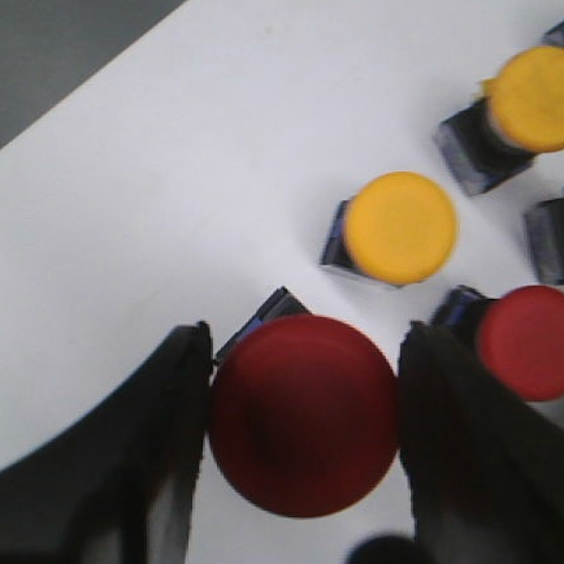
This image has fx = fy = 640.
**Question:** Which way should I push the yellow button at pixel (402, 225) to get it farther from the red button at pixel (303, 417): left or right, from the camera's view? Format: JSON
**Answer:** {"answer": "right"}

**Question:** A shout from the camera bounces off each object. Which of the red button at pixel (303, 417) or the yellow button at pixel (402, 225) sends its echo back slower? Format: JSON
**Answer:** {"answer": "the yellow button"}

**Question:** In top-left-origin pixel coordinates, would checking whether the y of the yellow button at pixel (402, 225) exceeds the y of the red button at pixel (303, 417) return true? Format: JSON
**Answer:** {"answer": "no"}

**Question:** If someone blew on the yellow button at pixel (402, 225) from the side facing the middle of the photo, which way would it drift in the image, left or right? Format: JSON
**Answer:** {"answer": "right"}

